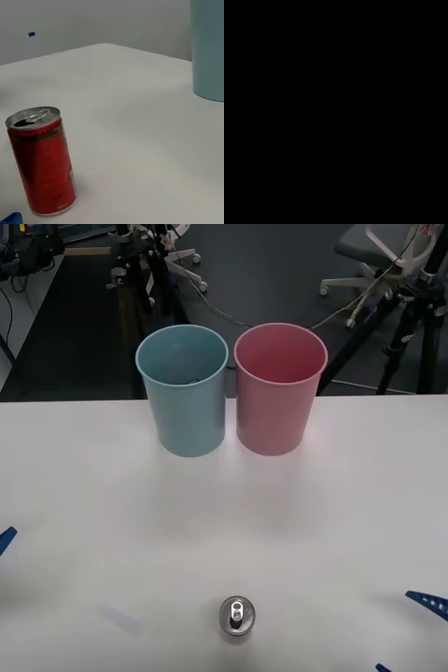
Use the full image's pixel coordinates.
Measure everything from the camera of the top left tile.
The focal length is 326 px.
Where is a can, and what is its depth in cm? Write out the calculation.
Pixel: (42, 160)
Opposite edges: (29, 108), (59, 212)
Size in pixels = √((59 − 29)² + (212 − 108)²) = 108 px
Actual size ≈ 11.0 cm
Distance from the camera = focal length × actual size ÷ size in pixels = 326 × 11.0 ÷ 108 = 33.2 cm
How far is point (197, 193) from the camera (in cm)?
35.1
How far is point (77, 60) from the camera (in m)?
0.94
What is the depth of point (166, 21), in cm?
194.0
